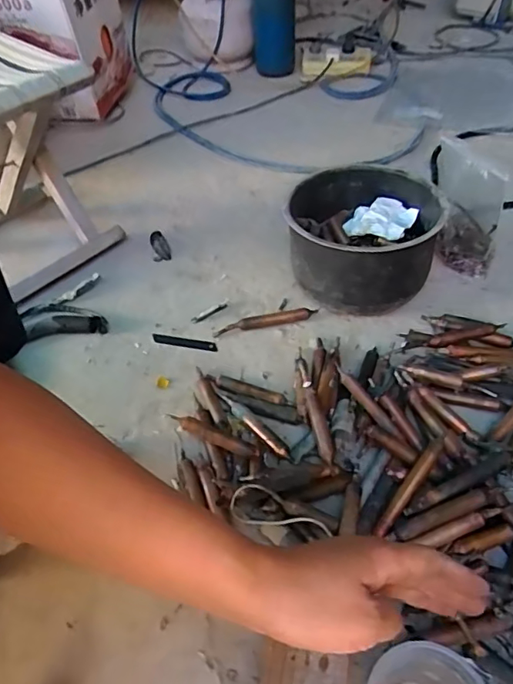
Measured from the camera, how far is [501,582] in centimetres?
52.4

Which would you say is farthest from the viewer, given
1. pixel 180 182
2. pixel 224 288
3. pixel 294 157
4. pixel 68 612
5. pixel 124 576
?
pixel 294 157

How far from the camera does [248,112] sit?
1.260 m

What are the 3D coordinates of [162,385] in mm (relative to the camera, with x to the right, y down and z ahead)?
(-130, 59, 721)

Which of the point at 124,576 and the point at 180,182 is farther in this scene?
the point at 180,182

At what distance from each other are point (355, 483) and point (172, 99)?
116.4 centimetres

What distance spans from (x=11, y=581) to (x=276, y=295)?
1.706ft

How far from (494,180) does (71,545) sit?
0.697 m

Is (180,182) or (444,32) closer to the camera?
(180,182)

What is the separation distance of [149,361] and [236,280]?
215mm

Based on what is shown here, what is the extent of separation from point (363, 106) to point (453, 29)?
1.993 feet

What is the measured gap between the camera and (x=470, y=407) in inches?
26.37

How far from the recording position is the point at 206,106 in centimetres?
131.0

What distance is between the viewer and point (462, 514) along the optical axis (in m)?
0.533

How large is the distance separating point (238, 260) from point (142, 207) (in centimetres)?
24.5

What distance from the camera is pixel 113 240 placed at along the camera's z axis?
90.5cm

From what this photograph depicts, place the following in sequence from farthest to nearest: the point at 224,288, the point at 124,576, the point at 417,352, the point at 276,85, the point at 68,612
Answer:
the point at 276,85
the point at 224,288
the point at 417,352
the point at 68,612
the point at 124,576

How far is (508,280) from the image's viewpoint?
2.703ft

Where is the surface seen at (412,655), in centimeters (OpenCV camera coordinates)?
(11.6, 23.3, 38.6)

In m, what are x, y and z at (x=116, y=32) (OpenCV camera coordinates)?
(-0.337, -0.748, 1.268)

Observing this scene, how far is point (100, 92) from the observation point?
1.215 meters

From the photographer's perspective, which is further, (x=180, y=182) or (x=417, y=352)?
(x=180, y=182)

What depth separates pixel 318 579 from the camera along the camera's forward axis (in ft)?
0.943
